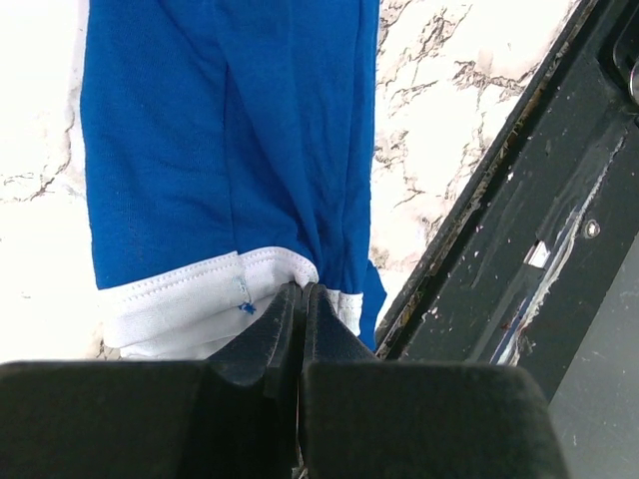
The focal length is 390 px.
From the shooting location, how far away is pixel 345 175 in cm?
15.9

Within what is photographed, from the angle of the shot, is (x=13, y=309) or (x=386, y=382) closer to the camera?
(x=386, y=382)

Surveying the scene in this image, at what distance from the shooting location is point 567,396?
260 millimetres

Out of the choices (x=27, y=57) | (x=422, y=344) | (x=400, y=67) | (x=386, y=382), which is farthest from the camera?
(x=422, y=344)

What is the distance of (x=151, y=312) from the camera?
0.129 meters

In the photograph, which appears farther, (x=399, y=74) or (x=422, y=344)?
(x=422, y=344)

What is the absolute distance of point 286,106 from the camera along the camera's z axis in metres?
0.144

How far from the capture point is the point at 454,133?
19.9 cm

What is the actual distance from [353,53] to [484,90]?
8.5 cm

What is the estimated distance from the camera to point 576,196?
0.790ft

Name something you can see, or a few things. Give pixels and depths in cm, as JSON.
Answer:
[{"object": "blue cloth", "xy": [221, 150], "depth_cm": 13.9}]

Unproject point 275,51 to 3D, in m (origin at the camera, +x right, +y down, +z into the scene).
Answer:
(-0.018, -0.071, 0.143)

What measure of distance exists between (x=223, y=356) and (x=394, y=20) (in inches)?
6.61

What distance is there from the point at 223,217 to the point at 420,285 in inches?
4.47

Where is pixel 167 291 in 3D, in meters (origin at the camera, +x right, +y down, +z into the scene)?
(-0.052, 0.016, 0.130)

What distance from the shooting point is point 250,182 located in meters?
0.143

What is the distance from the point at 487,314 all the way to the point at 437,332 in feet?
0.118

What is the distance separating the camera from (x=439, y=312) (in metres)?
0.211
